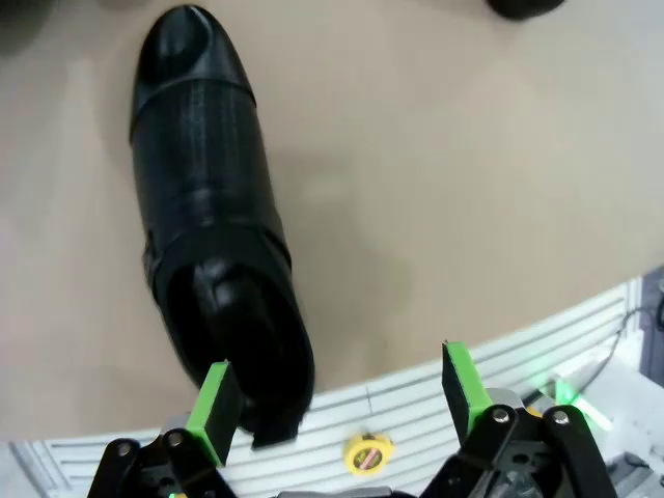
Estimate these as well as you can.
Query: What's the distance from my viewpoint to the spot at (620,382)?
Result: about 45.3 centimetres
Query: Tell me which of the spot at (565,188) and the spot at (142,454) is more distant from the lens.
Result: the spot at (565,188)
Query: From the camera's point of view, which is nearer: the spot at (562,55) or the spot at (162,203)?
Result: the spot at (162,203)
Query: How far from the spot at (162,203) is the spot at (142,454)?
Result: about 12.4 centimetres
